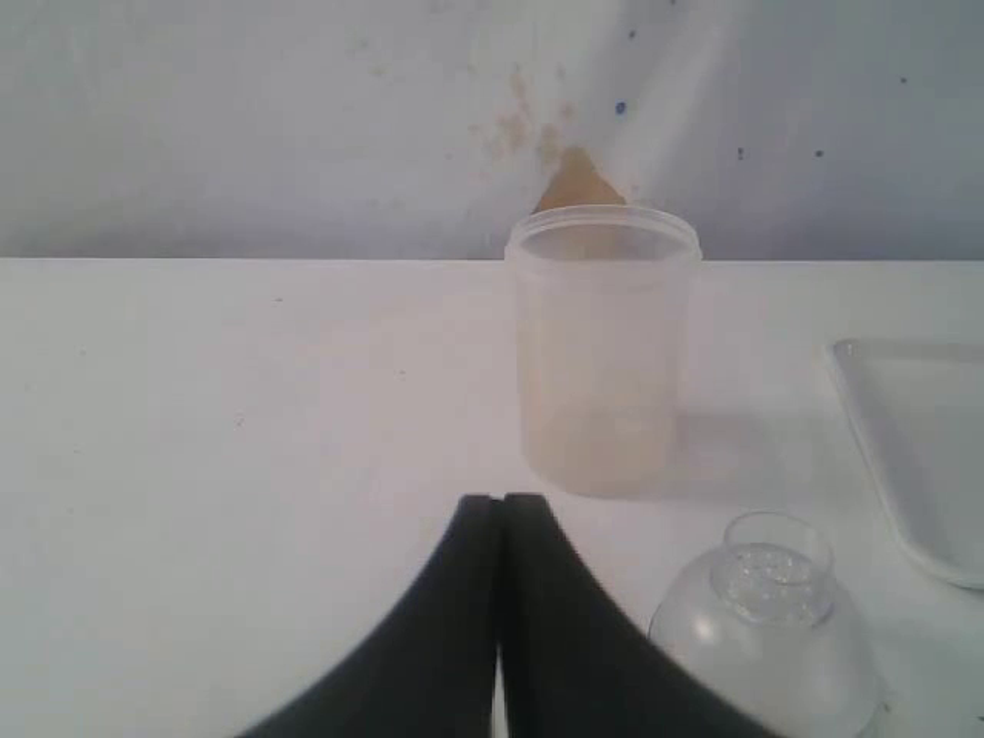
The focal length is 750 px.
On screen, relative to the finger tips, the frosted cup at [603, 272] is higher.
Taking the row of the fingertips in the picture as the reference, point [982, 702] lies below it.
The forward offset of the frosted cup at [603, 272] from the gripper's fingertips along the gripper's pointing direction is 23 cm.
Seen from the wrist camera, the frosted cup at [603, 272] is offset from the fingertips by 5 cm to the right.
